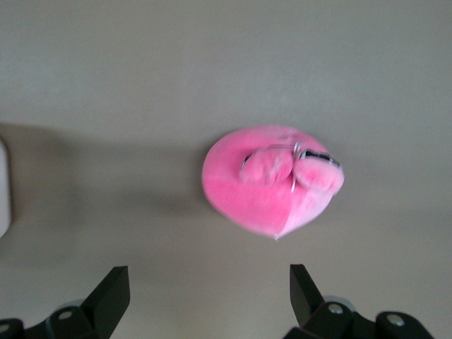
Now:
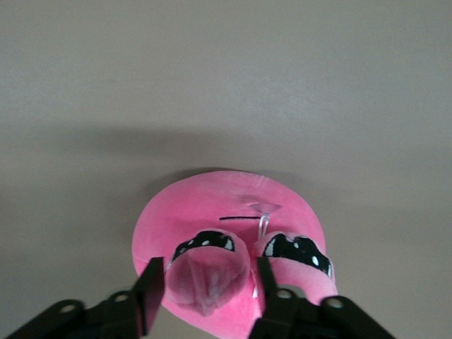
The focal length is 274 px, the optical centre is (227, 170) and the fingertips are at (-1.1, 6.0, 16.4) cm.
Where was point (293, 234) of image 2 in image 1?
[317, 150]
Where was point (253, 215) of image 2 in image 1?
[290, 144]
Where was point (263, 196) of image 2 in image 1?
[295, 136]
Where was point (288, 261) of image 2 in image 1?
[315, 158]
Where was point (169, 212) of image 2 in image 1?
[233, 144]
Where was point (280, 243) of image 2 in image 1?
[309, 152]
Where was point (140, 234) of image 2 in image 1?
[212, 161]
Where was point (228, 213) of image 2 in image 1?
[274, 142]
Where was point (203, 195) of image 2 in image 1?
[255, 135]
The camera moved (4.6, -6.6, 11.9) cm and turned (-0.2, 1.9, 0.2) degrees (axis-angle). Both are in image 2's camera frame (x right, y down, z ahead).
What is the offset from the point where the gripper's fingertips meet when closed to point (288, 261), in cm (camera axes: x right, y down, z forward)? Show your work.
Same point in image 1: (315, 158)
Lens distortion: small
Corrected for the turn = (315, 158) rotated by (0.2, -1.9, -0.2) degrees = (305, 157)
Disparity in y = 157 - 261 = -104 px
Pixels from centre = 157 - 170 = -13 px
Depth = (focal length · move down - pixels from centre · move ahead) / disparity = (274 · (-6.6) - (-13) · 11.9) / (-104) = (-1808.4 - (-154.7)) / (-104) = -1653.7 / (-104) = 15.9 cm
Right of the camera = (x - centre x) · depth / focal length = (288 - 227) · 15.9 / 274 = 3.5 cm
Down from the camera = (y - centre y) · depth / focal length = (261 - 170) · 15.9 / 274 = 5.3 cm
From the fingertips = (right, down, depth) - fingertips = (3.5, 5.3, 15.9) - (-1.1, 6.0, 16.4) = (4.6, -0.7, -0.5) cm
If I closed now, would that point be between the fingertips? maybe
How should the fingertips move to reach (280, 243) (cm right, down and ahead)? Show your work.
Same point in image 1: (309, 152)
Lens distortion: small
Corrected for the turn = (309, 152) rotated by (0.2, -1.9, -0.2) degrees = (299, 151)
Disparity in y = 151 - 243 = -92 px
Pixels from centre = 151 - 170 = -19 px
Depth = (focal length · move down - pixels from centre · move ahead) / disparity = (274 · (-6.6) - (-19) · 11.9) / (-92) = (-1808.4 - (-226.1)) / (-92) = -1582.3 / (-92) = 17.2 cm
Right of the camera = (x - centre x) · depth / focal length = (280 - 227) · 17.2 / 274 = 3.3 cm
Down from the camera = (y - centre y) · depth / focal length = (243 - 170) · 17.2 / 274 = 4.6 cm
From the fingertips = (right, down, depth) - fingertips = (3.3, 4.6, 17.2) - (-1.1, 6.0, 16.4) = (4.4, -1.4, 0.8) cm
If I closed now, would that point be between the fingertips? maybe
